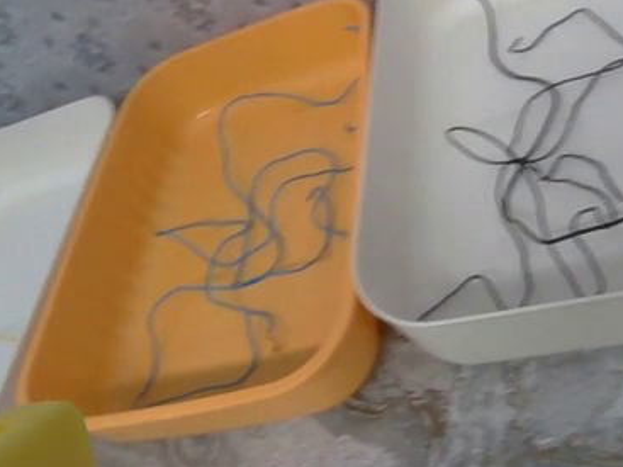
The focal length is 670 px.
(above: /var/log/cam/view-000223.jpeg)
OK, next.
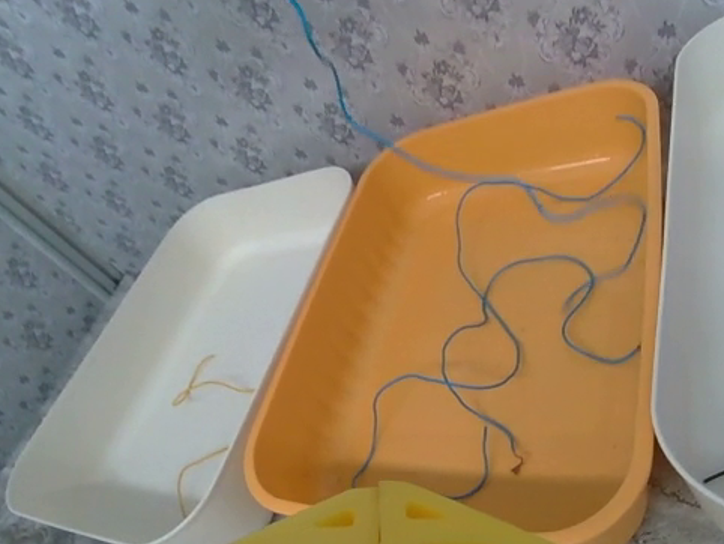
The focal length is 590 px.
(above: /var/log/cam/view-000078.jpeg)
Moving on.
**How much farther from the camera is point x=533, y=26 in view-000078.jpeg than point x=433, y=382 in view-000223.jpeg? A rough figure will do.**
6cm.

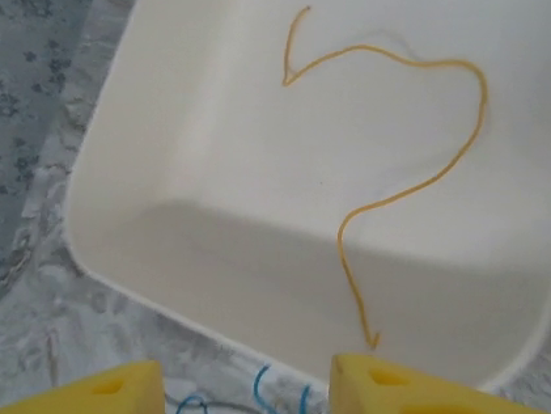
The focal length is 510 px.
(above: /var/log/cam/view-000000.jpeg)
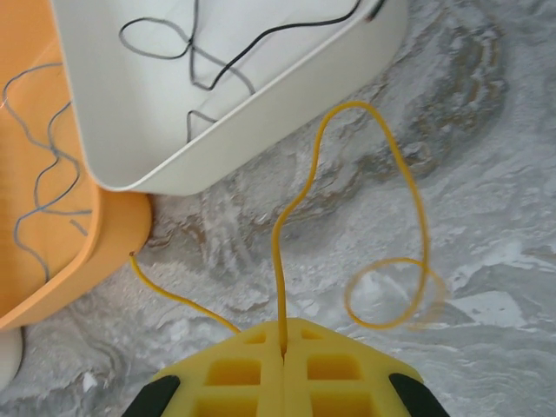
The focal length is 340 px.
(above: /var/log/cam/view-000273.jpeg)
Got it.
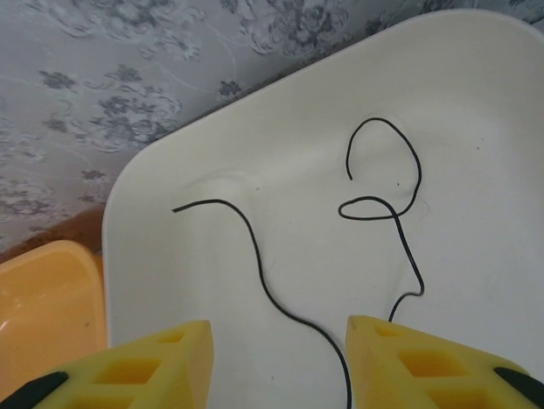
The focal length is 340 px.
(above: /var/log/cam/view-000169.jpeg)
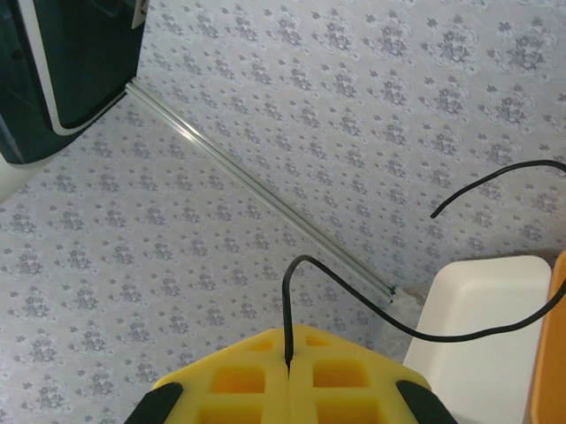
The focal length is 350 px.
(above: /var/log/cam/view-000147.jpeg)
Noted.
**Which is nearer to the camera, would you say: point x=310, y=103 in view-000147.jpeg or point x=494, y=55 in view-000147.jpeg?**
Point x=494, y=55 in view-000147.jpeg.

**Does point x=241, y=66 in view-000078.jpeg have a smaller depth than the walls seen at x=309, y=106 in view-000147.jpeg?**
Yep.

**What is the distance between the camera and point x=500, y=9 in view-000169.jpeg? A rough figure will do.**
Roughly 21cm.

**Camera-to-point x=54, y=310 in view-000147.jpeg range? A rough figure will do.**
Roughly 69cm.

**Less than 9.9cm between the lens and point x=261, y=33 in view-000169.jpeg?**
Nope.

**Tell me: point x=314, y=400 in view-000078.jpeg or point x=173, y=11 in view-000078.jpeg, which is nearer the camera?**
Point x=314, y=400 in view-000078.jpeg.

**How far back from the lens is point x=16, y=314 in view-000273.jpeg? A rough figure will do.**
Roughly 28cm.

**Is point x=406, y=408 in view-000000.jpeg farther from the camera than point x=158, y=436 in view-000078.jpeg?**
Nope.

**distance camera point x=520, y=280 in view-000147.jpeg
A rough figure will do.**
Roughly 71cm.

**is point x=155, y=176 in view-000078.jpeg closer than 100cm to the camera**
Yep.

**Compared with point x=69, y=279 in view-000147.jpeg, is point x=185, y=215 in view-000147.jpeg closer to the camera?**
Nope.

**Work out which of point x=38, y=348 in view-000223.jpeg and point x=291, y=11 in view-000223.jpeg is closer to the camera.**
Point x=38, y=348 in view-000223.jpeg.

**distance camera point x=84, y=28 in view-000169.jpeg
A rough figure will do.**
Roughly 14cm.

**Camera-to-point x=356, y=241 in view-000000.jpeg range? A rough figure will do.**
Roughly 27cm.

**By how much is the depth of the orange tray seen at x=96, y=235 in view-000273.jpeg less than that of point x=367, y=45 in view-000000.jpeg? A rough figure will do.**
5cm.

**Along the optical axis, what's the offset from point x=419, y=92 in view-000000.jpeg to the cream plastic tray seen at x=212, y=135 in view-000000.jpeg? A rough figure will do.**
Roughly 8cm.

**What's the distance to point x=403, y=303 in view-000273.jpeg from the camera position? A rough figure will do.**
Roughly 21cm.

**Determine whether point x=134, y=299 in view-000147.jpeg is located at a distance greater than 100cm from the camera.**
Nope.

